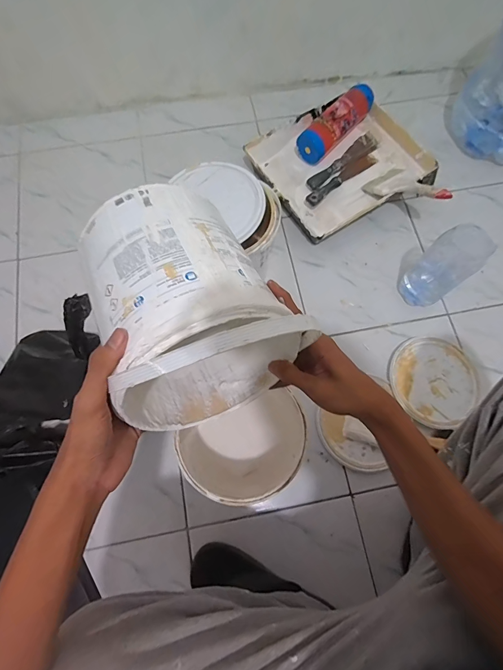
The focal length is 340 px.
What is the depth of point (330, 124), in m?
0.752
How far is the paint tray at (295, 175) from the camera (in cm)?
78.8
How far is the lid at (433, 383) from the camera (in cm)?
67.6
